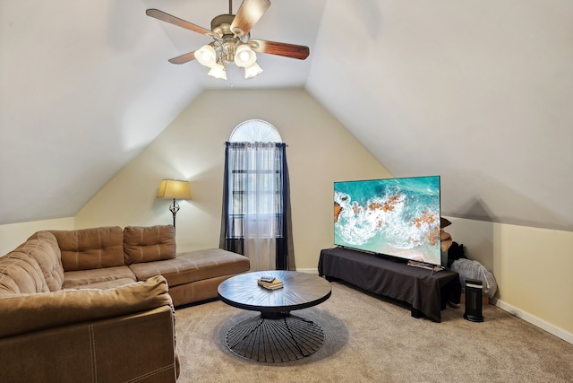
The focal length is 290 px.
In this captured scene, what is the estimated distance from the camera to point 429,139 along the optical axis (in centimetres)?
315

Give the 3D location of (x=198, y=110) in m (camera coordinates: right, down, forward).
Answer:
(-1.41, -1.29, 4.64)

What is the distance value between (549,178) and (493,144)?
0.46 metres

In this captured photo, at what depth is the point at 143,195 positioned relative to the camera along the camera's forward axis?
14.6 feet

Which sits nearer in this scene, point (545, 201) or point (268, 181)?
point (545, 201)

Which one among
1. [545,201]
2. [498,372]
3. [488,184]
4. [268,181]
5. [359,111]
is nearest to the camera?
[498,372]

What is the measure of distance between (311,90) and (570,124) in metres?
3.28

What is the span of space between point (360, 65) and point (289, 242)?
2.74m

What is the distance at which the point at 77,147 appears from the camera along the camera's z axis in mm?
3037

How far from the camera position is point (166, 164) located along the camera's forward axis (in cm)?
454

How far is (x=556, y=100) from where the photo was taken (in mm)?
1799

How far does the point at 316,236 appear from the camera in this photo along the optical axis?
15.6 feet

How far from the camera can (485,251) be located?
333 centimetres

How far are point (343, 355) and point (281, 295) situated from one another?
0.65 m

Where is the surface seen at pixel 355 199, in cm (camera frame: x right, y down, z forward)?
(95, 11, 398)

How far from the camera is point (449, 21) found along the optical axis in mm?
1965

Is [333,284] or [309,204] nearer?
[333,284]

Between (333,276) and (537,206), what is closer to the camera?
(537,206)

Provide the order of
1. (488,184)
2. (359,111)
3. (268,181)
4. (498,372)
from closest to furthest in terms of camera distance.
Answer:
(498,372), (488,184), (359,111), (268,181)

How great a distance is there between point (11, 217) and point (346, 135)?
4.37 meters

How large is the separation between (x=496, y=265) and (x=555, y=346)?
946 millimetres

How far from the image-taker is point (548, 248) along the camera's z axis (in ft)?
8.71

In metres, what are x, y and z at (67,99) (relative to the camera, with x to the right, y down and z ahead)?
(-1.84, -0.77, 2.44)
